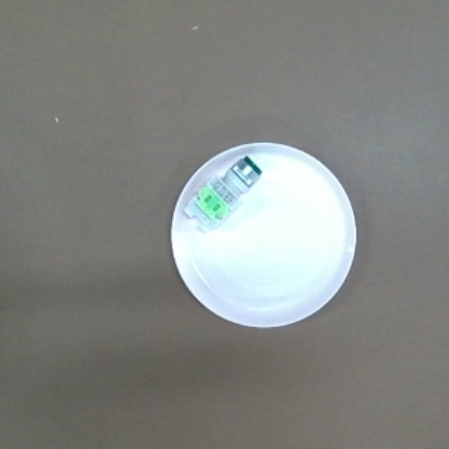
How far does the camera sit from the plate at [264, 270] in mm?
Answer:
587 mm.
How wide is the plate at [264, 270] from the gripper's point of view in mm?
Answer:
184 mm.
